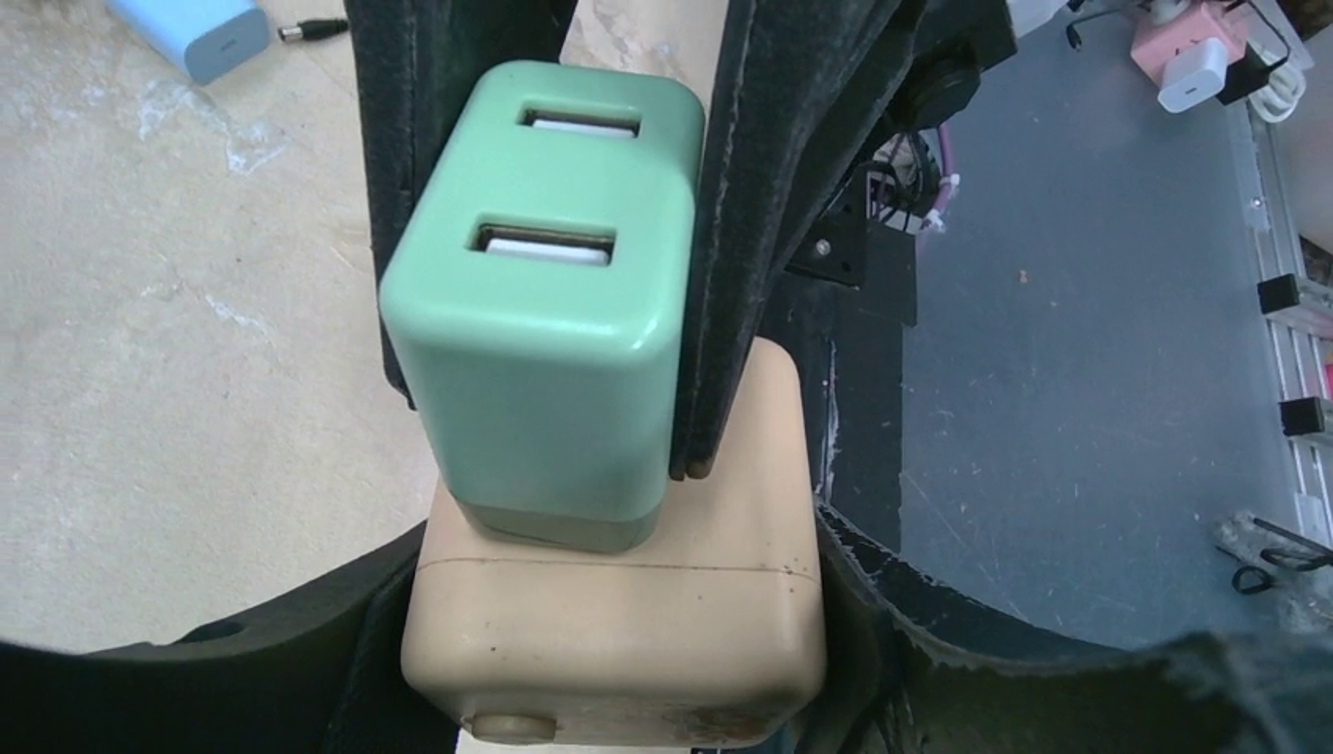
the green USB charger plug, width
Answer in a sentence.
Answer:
I'd estimate 2.6 cm.
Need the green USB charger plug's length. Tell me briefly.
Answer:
Around 5.6 cm, longest side.
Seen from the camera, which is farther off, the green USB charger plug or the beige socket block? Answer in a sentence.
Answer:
The farther one is the beige socket block.
